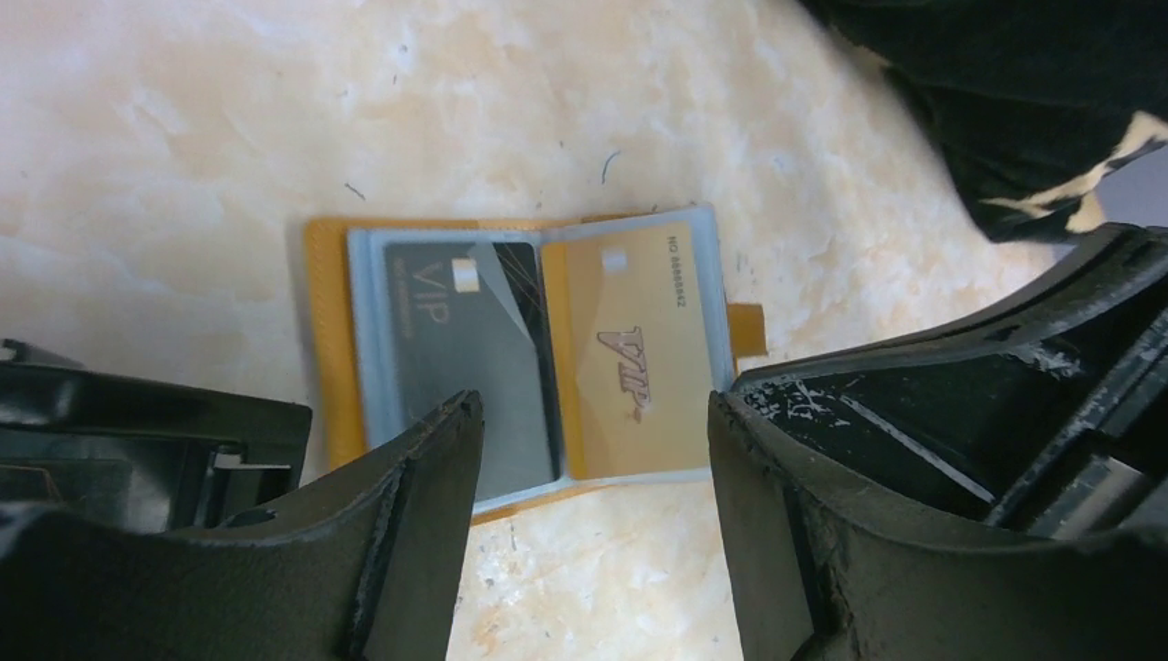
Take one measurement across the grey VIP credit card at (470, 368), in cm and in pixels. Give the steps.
Physical size ~ 5.3 cm
Edges: (396, 376), (550, 360)
Apparent size = sqrt((550 - 396)**2 + (376 - 360)**2) = 155 px
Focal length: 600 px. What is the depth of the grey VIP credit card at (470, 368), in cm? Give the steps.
Distance = focal length * physical size / apparent size = 600 * 5.3 / 155 = 20.5 cm
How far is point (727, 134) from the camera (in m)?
0.290
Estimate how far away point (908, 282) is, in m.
0.359
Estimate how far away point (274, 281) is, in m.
0.178
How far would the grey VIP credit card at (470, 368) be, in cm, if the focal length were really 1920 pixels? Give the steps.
Distance = focal length * physical size / apparent size = 1920 * 5.3 / 155 = 65.7 cm
